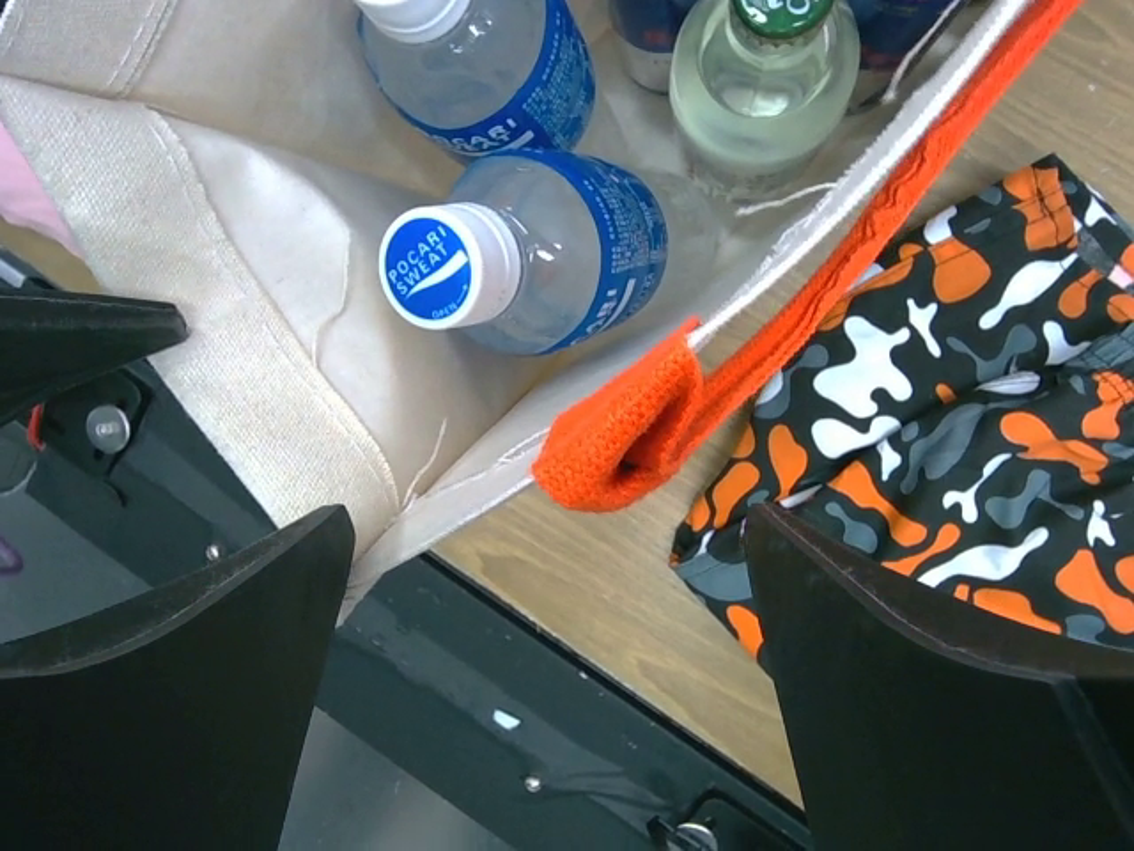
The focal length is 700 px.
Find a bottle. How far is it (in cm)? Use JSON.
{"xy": [550, 247], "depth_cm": 19.5}
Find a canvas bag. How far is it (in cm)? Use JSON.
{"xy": [218, 155], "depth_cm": 16.7}
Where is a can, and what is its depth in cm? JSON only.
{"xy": [647, 25], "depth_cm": 26.2}
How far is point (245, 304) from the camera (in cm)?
16.5
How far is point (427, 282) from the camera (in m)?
0.170
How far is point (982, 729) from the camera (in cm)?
6.4
